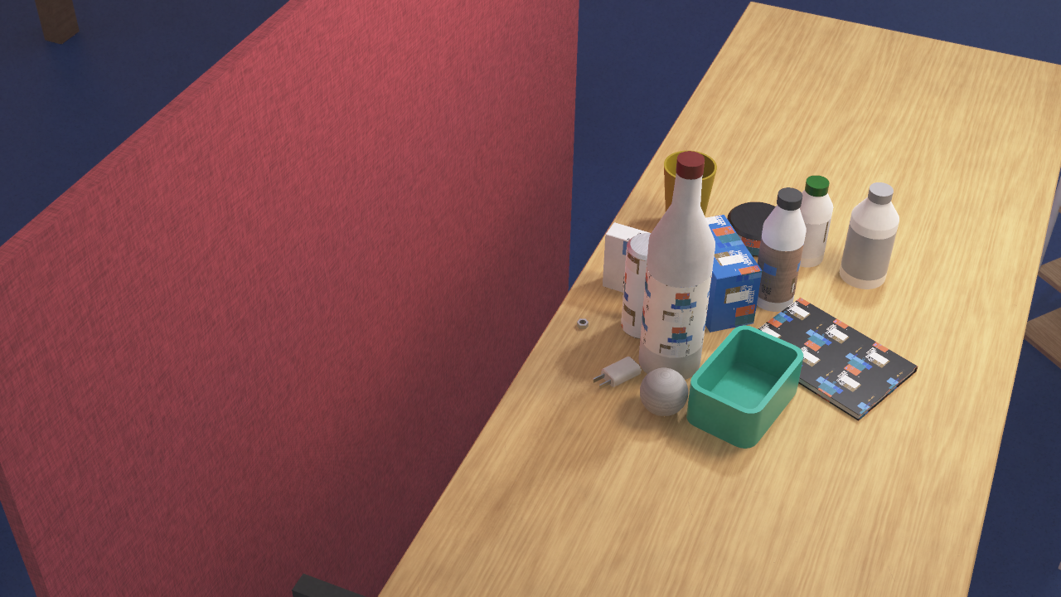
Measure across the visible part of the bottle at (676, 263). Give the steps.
Physical size ≈ 7.3 cm
Opposite edges: (648, 260), (712, 268)
Size in pixels = √((712 − 648)² + (268 − 260)²) = 64 px
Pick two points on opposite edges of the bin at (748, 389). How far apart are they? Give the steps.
Physical size ≈ 10.4 cm
Opposite edges: (708, 358), (780, 413)
Size in pixels = √((780 − 708)² + (413 − 358)²) = 91 px
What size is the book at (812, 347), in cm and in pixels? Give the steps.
Physical size ≈ 17.7 cm
Opposite edges: (768, 321), (889, 394)
Size in pixels = √((889 − 768)² + (394 − 321)²) = 141 px
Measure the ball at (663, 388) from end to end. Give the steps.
Physical size ≈ 5.5 cm
Opposite edges: (663, 368), (663, 415)
Size in pixels = 415 − 368 = 47 px
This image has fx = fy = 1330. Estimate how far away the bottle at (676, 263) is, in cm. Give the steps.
Distance from the camera = focal length × physical size / size in pixels = 1330 × 7.3 / 64 = 151.7 cm
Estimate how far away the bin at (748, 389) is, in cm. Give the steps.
Distance from the camera = focal length × physical size / size in pixels = 1330 × 10.4 / 91 = 152.0 cm
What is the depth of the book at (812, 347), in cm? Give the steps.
Distance from the camera = focal length × physical size / size in pixels = 1330 × 17.7 / 141 = 167.0 cm
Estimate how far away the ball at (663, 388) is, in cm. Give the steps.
Distance from the camera = focal length × physical size / size in pixels = 1330 × 5.5 / 47 = 155.6 cm
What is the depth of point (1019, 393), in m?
2.860
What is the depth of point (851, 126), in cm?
204.4
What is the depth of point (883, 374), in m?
1.617
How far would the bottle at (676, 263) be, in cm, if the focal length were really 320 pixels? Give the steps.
Distance from the camera = focal length × physical size / size in pixels = 320 × 7.3 / 64 = 36.5 cm
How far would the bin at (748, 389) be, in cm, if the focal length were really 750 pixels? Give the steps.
Distance from the camera = focal length × physical size / size in pixels = 750 × 10.4 / 91 = 85.7 cm
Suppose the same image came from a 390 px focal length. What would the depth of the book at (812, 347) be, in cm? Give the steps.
Distance from the camera = focal length × physical size / size in pixels = 390 × 17.7 / 141 = 49.0 cm
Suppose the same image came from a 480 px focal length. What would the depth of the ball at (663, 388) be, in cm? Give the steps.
Distance from the camera = focal length × physical size / size in pixels = 480 × 5.5 / 47 = 56.2 cm
